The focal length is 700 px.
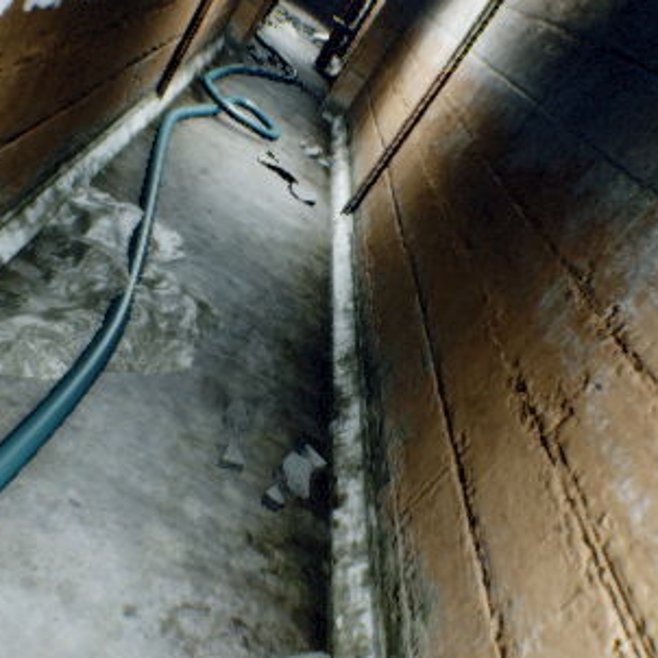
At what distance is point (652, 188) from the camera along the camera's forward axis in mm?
2077

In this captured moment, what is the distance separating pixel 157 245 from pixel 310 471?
4.68ft

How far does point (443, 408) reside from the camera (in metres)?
2.53

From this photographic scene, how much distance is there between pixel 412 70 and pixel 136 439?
478 cm

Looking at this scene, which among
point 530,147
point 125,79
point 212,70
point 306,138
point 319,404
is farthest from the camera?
point 306,138

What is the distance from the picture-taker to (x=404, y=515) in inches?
94.4

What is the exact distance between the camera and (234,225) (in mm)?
4314

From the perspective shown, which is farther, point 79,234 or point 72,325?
point 79,234

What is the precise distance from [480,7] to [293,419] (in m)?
3.67

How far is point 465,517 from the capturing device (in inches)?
81.9

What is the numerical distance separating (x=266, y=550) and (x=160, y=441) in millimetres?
530

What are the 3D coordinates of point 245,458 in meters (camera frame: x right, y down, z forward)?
(-0.32, 0.49, 2.67)

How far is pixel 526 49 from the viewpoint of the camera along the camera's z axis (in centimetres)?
372

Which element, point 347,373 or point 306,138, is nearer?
point 347,373

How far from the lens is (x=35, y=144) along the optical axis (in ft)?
8.19

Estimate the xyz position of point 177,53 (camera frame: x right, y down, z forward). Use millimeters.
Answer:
(-1058, -1921, 4763)

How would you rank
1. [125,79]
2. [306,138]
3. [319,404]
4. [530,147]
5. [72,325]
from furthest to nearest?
[306,138]
[125,79]
[319,404]
[530,147]
[72,325]

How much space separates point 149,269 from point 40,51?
55.0 inches

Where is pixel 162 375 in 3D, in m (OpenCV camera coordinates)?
(-0.66, 0.18, 2.76)

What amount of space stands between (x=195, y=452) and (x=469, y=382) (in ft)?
3.32

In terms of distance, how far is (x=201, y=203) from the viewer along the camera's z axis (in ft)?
14.0

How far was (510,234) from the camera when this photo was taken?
2.76 m

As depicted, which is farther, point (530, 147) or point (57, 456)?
point (530, 147)
